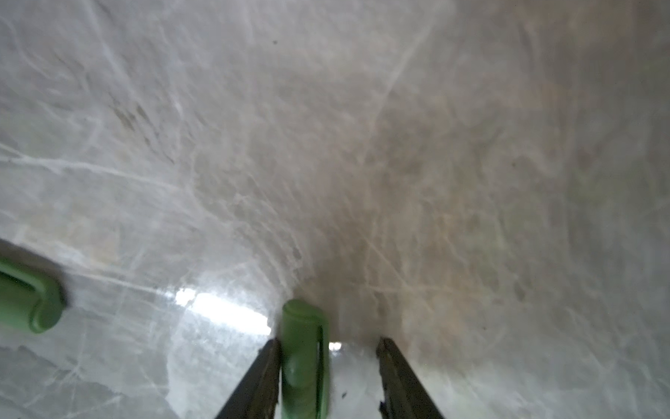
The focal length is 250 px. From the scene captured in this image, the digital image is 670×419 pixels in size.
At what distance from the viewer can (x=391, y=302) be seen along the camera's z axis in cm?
9.4

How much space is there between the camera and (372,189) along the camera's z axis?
0.283 feet

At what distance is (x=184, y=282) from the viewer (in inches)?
3.60

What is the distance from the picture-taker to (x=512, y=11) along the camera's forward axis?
7.7 cm

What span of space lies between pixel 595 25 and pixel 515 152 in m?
0.039

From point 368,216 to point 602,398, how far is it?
0.118 meters

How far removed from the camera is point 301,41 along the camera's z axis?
7.7 centimetres

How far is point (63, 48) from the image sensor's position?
76mm

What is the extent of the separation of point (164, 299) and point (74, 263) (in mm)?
35

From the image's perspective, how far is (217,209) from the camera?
3.41 inches

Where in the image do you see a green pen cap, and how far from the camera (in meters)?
[304, 360], 0.089 meters

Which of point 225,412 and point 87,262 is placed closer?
point 225,412

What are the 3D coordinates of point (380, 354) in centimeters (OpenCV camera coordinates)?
(1.7, 5.1, 9.5)

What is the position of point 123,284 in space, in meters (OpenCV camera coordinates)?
(-0.080, 0.027, 0.091)

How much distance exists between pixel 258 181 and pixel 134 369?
0.295ft

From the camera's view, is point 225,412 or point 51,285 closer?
point 225,412

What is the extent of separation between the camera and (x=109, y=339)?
0.096 m
